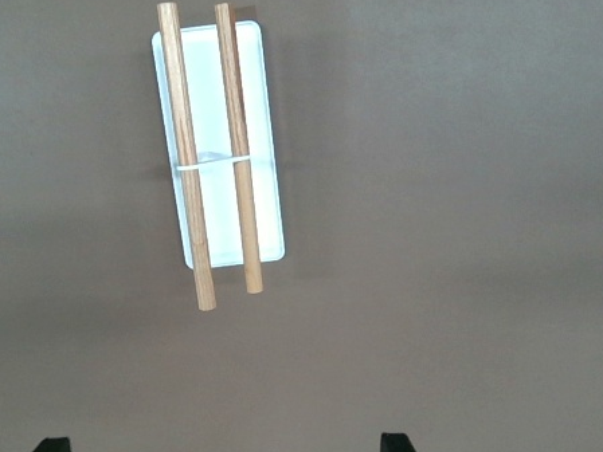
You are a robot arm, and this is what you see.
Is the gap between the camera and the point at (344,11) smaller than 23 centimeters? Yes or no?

no

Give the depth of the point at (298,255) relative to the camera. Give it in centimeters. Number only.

55.7

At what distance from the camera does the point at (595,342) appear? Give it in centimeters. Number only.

61.0

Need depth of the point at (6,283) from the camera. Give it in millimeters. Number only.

532

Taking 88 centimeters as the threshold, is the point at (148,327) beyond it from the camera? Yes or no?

no

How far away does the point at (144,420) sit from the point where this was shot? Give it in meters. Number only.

0.578

